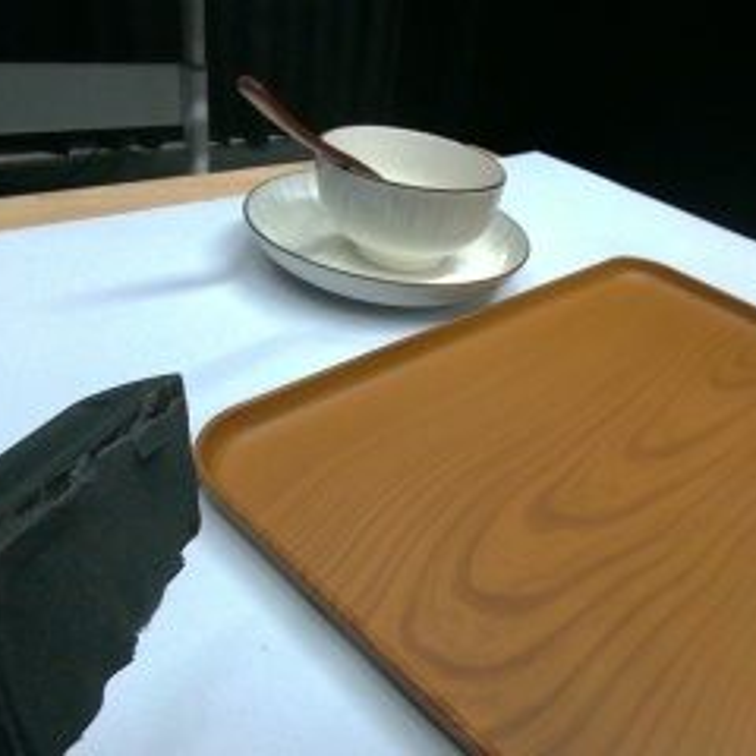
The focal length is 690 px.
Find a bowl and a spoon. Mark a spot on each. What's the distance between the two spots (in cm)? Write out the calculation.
Bowl: at (414, 212), depth ≈ 37.8 cm
Spoon: at (329, 149), depth ≈ 37.6 cm
Gap across the image ≈ 5.8 cm
Depth gap = 37.8 − 37.6 = 0.2 cm
Distance = √(gap across the image² + depth gap²) = √(5.8² + 0.2²) = 5.8 cm
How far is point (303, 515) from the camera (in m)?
0.254
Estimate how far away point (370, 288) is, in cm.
37.1
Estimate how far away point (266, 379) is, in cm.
32.3
